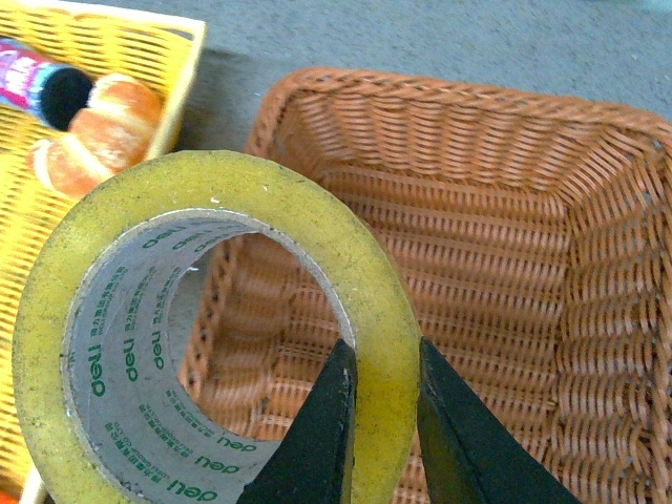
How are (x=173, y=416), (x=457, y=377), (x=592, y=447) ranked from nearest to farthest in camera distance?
(x=457, y=377) → (x=173, y=416) → (x=592, y=447)

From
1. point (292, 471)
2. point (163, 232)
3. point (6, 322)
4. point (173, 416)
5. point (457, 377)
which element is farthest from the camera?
point (6, 322)

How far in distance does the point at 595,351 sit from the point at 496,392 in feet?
0.20

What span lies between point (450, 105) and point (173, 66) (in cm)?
19.7

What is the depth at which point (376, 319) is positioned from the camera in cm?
9.7

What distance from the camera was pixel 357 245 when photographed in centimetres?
9.9

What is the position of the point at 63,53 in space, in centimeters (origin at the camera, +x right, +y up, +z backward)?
(-21.2, 15.8, -32.1)

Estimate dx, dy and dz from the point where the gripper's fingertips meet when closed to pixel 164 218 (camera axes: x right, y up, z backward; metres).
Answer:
(-0.051, 0.032, -0.003)

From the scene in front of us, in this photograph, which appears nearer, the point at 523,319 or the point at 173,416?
the point at 173,416

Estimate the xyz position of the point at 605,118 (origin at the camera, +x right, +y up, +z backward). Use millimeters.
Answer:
(148, 77, -228)

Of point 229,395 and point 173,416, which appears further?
point 229,395

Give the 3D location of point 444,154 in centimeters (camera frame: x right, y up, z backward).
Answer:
(7.1, 6.7, -27.5)

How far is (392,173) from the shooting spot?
29.2 cm

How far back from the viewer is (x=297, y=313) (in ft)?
0.89

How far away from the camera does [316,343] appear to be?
265 mm

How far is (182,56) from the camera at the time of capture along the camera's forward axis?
0.29m

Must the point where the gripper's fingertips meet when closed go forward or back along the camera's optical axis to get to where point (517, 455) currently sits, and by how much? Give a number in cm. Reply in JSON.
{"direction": "back", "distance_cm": 3.6}

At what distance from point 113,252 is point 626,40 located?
39.2cm

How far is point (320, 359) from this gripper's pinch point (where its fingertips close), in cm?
16.7

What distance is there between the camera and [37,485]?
0.21 m

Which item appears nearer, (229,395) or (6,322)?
(229,395)

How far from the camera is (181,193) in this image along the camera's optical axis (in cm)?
10.3

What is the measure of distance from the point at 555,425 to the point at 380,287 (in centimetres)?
20.4

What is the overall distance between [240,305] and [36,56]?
0.801ft

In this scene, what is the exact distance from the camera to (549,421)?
9.59 inches

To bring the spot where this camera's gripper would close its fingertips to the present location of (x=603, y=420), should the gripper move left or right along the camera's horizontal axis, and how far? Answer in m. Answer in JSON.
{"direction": "right", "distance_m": 0.132}

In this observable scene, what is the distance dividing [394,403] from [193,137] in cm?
29.2
